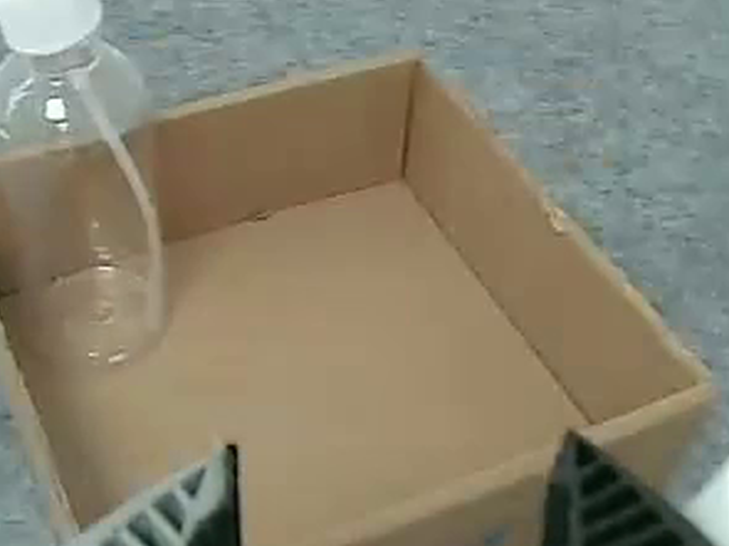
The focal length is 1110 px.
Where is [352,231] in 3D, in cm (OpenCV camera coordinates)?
(-0.5, -1.5, 40.8)

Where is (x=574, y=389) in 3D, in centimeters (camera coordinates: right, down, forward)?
(6.9, 3.8, 36.3)

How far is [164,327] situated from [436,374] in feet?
0.302

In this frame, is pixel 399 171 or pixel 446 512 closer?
pixel 446 512

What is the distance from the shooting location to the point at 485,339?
38.1 cm

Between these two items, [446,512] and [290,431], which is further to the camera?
[290,431]

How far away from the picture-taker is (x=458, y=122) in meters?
0.382

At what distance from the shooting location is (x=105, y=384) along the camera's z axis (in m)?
0.360

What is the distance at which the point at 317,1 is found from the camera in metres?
0.512

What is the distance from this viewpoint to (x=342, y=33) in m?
0.498

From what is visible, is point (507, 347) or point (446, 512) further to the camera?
point (507, 347)

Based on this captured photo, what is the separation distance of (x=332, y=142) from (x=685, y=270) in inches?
5.52

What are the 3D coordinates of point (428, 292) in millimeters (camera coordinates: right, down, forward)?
(23, 7, 392)

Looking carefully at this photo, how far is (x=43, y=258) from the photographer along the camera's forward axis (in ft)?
1.122

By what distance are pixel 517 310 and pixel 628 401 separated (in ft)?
0.192

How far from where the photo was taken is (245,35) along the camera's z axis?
494 millimetres

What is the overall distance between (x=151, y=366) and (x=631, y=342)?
0.504 ft

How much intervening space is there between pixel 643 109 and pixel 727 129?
0.035 metres

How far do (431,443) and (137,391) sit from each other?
0.316 feet

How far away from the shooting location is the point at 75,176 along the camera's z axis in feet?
1.046

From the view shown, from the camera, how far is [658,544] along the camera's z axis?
103 millimetres
